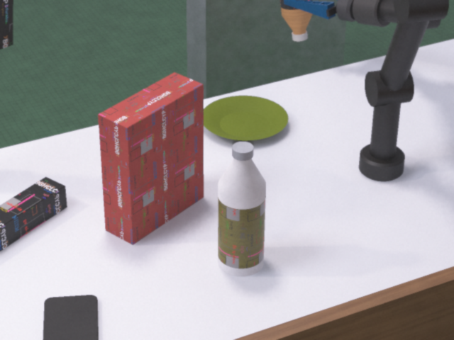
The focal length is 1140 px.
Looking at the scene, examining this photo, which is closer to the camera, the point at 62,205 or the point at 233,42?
the point at 62,205

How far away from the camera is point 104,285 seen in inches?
65.07

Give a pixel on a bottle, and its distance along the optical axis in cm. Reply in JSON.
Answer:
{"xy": [296, 20], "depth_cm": 221.1}

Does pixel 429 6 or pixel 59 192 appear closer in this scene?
pixel 429 6

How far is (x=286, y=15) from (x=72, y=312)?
86.2 cm

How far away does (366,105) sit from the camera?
2.091 metres

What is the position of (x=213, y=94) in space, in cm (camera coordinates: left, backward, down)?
(3.8, -334.0, -22.1)

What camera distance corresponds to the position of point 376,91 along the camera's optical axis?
1.795 meters

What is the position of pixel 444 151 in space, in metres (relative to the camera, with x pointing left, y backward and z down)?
(-0.374, -1.961, -0.031)

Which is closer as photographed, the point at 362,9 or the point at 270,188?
the point at 270,188

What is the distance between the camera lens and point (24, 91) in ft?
12.984

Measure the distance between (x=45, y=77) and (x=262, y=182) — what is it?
2.550m

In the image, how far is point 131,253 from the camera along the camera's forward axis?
1.718m

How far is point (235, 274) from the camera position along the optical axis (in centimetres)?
167.2

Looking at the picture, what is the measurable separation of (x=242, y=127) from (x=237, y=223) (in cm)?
42.3

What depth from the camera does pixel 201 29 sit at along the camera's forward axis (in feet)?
10.619

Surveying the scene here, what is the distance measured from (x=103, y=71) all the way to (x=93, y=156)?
2176 mm

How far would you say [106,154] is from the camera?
5.505 ft
